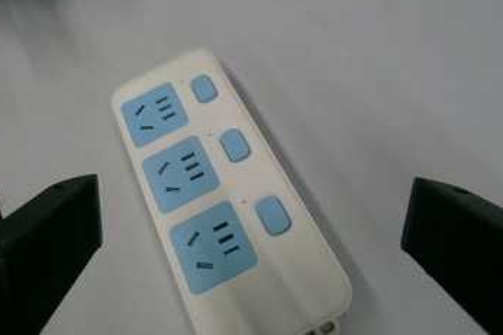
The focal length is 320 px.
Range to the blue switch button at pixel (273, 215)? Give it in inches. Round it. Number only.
6

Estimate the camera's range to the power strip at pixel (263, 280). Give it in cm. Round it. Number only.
14

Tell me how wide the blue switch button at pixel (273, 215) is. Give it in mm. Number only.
11

